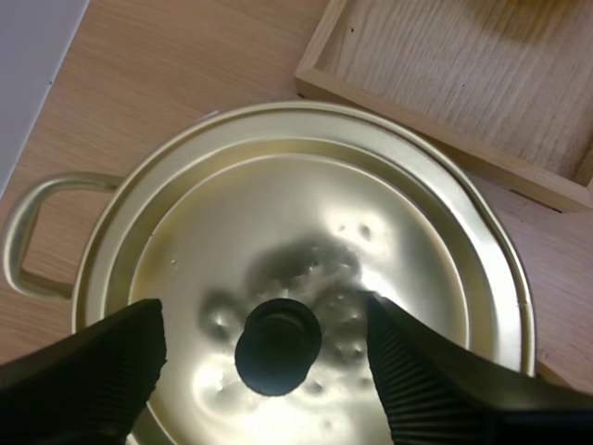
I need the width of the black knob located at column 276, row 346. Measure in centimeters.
2.4

